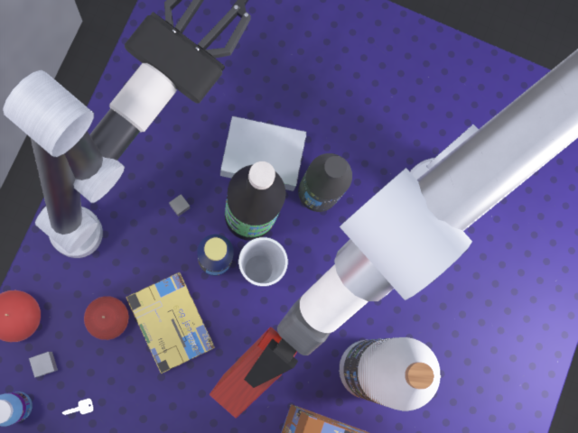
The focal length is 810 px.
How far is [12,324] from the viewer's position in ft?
3.670

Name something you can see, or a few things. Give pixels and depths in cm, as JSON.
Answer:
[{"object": "bottle", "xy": [215, 254], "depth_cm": 109.8}, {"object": "cup", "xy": [263, 262], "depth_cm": 122.7}, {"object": "box", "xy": [264, 147], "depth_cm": 122.0}]

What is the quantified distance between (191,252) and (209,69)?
0.364m

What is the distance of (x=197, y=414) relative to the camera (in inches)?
46.70

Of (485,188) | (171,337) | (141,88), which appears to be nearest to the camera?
(485,188)

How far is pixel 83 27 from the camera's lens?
6.742ft

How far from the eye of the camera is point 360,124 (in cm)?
128.1

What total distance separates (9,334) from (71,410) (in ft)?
0.476

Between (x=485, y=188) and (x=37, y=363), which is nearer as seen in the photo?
(x=485, y=188)

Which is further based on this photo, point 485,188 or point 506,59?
point 506,59

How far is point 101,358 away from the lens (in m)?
1.186

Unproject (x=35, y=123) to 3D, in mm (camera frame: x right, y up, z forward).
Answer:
(-232, 86, 748)

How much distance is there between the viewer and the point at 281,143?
4.012ft

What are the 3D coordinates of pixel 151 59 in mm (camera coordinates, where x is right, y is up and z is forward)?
(-159, 182, 939)

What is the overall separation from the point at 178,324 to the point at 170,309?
0.024 meters

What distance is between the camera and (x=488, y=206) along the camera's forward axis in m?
0.740

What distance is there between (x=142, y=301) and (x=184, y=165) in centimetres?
21.8

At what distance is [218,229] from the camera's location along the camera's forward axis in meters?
1.233
